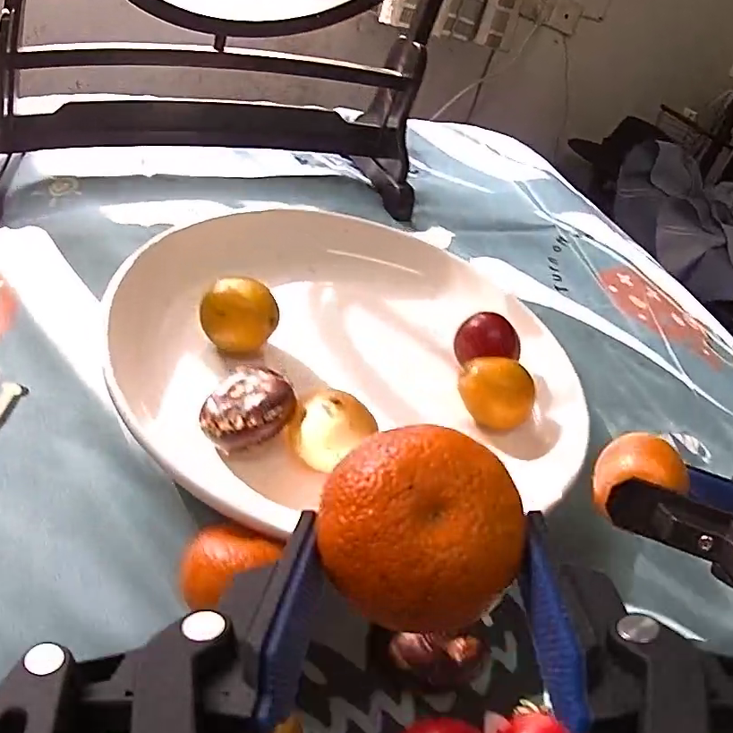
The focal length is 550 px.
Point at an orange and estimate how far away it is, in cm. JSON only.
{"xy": [421, 524], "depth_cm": 10.8}
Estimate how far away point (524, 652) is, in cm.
21.1
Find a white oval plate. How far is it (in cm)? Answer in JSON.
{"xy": [376, 305], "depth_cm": 34.7}
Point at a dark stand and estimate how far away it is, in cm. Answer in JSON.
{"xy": [376, 143], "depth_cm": 47.8}
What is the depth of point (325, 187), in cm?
46.3
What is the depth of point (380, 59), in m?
1.002
